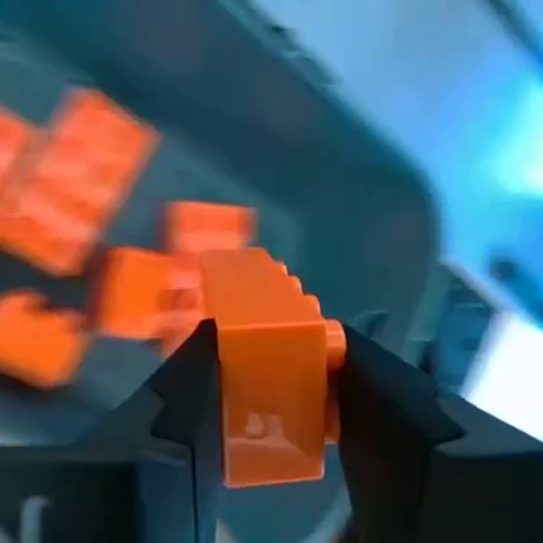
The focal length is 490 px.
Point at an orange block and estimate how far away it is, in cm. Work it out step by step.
Pixel: (23, 341)
Opposite edges: (10, 376), (43, 310)
Span in pixels = sqrt((43 - 10)^2 + (376 - 310)^2) = 74 px
True span: about 2.6 cm
Distance from the camera = focal length * true span / span in pixels = 490 * 2.6 / 74 = 17.2 cm
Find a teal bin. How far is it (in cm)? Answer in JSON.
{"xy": [187, 61], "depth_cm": 17.5}
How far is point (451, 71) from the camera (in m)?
0.301
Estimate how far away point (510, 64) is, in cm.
32.5
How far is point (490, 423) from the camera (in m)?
0.065
